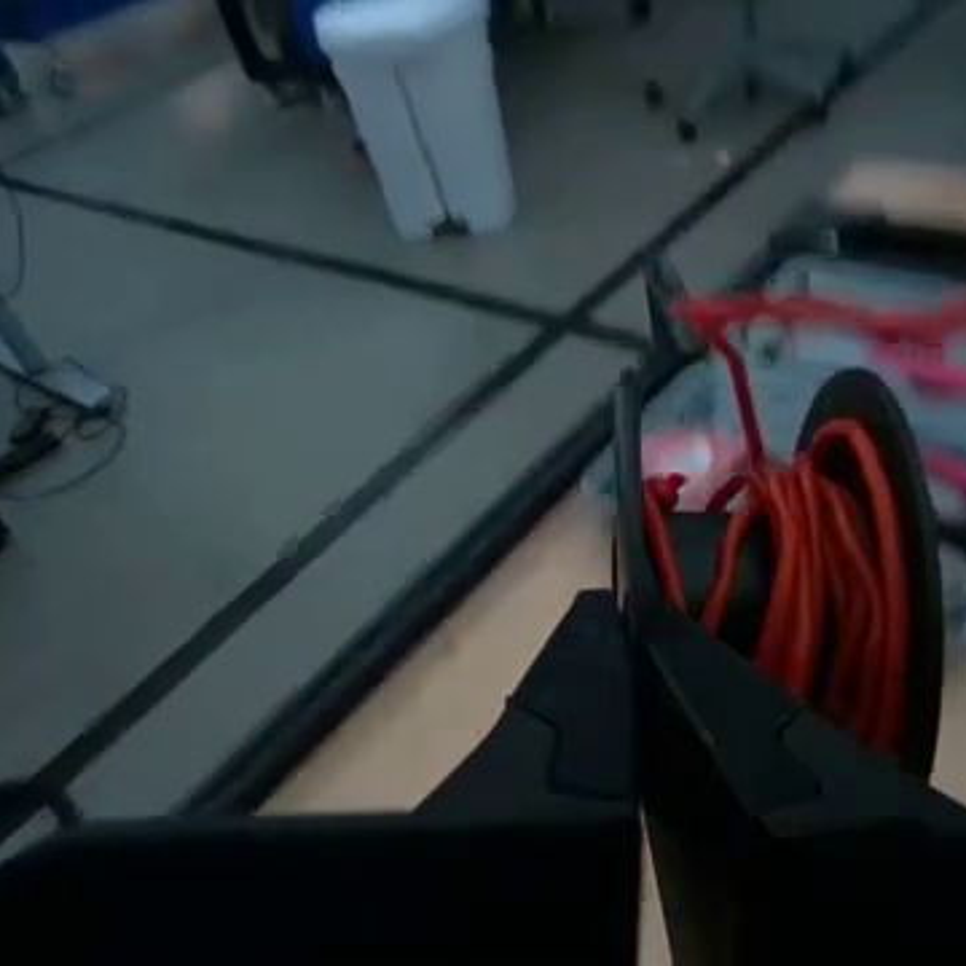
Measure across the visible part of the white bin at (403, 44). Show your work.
True size: about 38.1 cm
Opposite edges: (358, 123), (497, 104)
Apparent size = sqrt((497 - 358)^2 + (123 - 104)^2) = 140 px
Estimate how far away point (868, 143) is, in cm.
247.4
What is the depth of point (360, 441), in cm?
190.5
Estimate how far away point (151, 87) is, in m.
4.460
